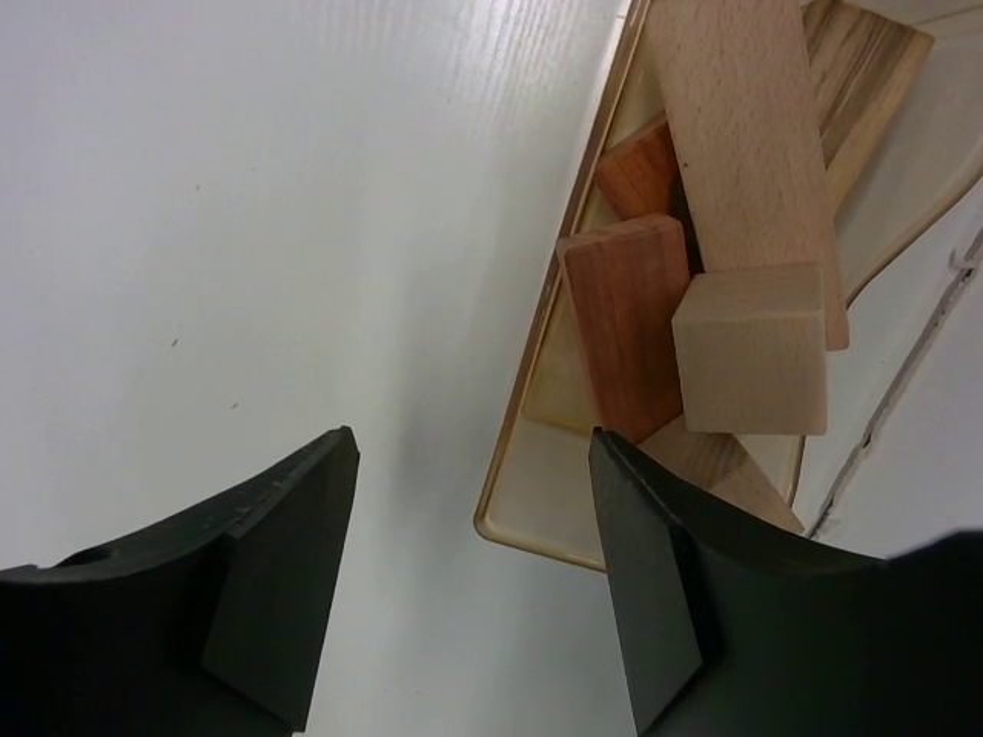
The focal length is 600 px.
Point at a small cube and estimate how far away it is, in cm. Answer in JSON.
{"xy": [748, 326], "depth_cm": 12.1}
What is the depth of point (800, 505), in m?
0.222
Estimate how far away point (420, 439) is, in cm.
23.4
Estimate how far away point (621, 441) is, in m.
0.132
